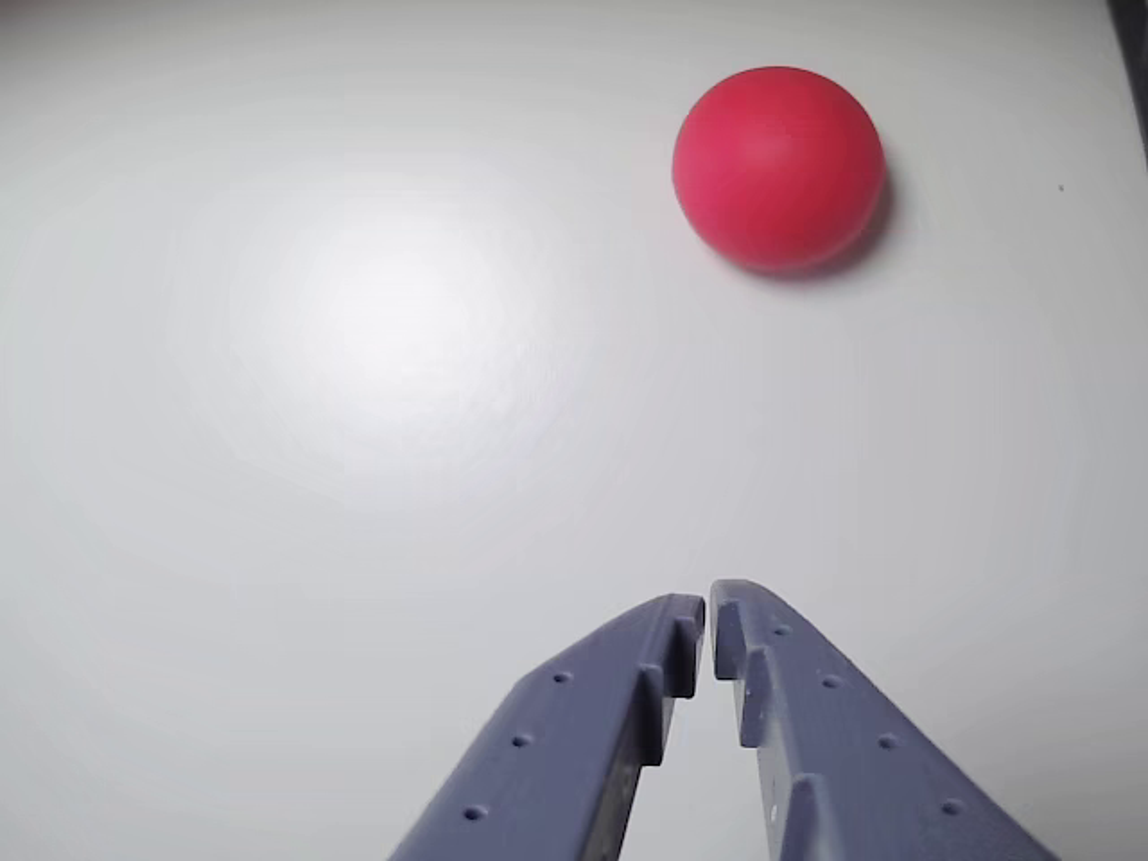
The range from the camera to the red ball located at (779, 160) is 0.247 metres.
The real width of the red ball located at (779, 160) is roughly 0.058 metres.
